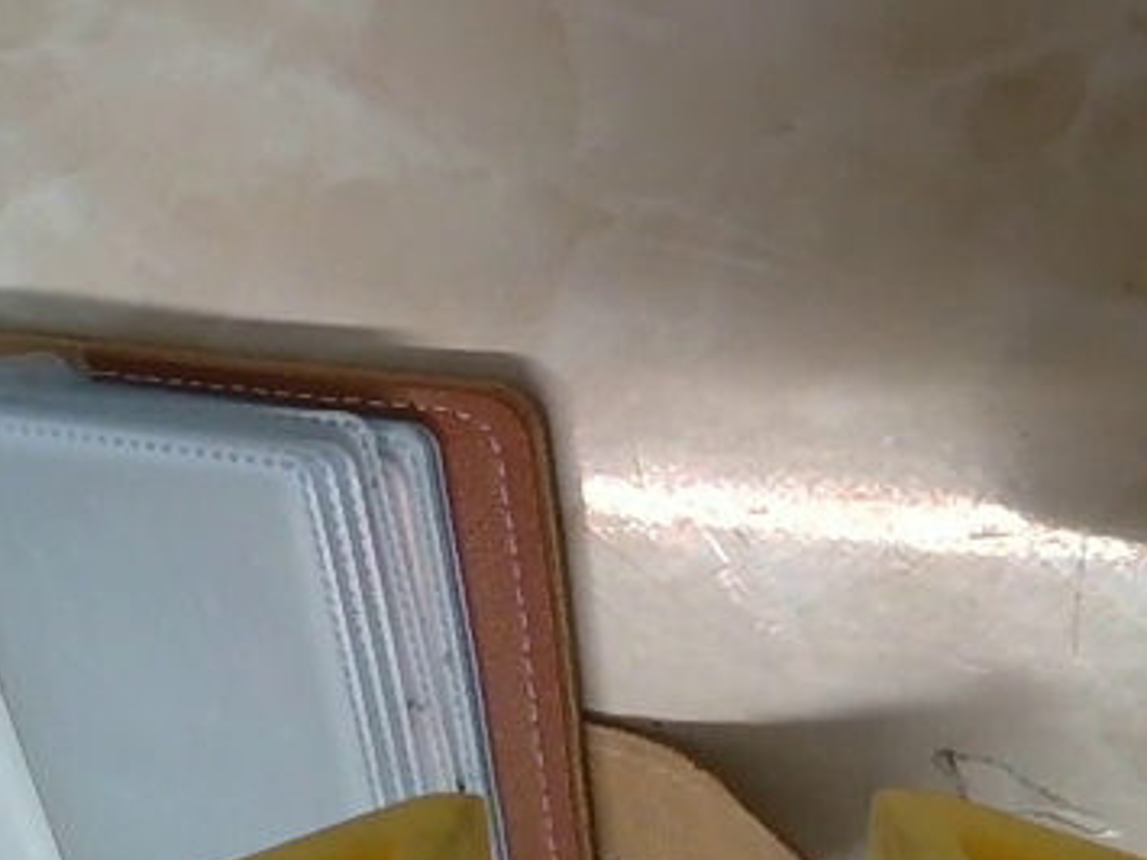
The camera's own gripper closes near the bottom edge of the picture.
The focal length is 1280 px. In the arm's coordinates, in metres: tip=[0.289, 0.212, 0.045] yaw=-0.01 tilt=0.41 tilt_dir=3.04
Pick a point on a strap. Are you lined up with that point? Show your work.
Strap: pixel (722, 855)
Going straight down, the gripper lands at: (825, 597)
Error right in the picture ≈ -0.010 m
Error up in the picture ≈ -0.035 m
Picture right, in the arm's axes = (cos(yaw), sin(yaw)) = (cos(-0.01), sin(-0.01)) = (1.000, -0.010)
Picture up, in the arm's axes = (-sin(yaw), cos(yaw)) = (0.010, 1.000)
Move = error right × picture right + error up × picture up = -0.010 × (1.000, -0.010) + (-0.035) × (0.010, 1.000) = (-0.010, -0.035) m
Goal = tip + move = (0.289, 0.212) + (-0.010, -0.035) = (0.279, 0.177) m
Distance to move = √((-0.010)² + (-0.035)²) = 0.036 m
Lined up (within 0.02 m)? 0.036 ≥ 0.02, so no
